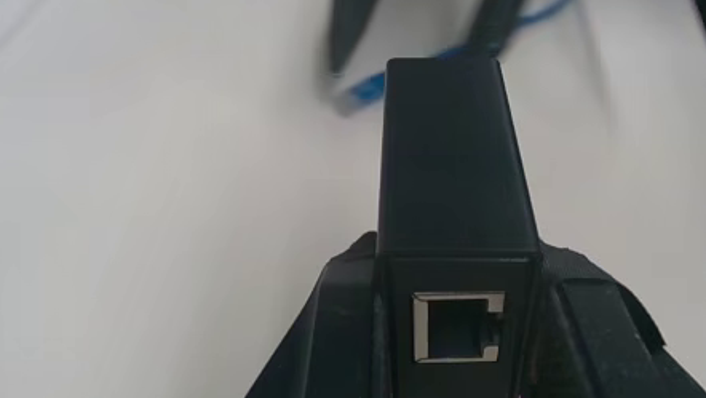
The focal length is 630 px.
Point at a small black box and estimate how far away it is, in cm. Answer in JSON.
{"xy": [457, 237], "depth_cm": 7.7}
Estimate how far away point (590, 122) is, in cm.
30.8
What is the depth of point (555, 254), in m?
0.082
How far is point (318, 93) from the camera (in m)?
0.304
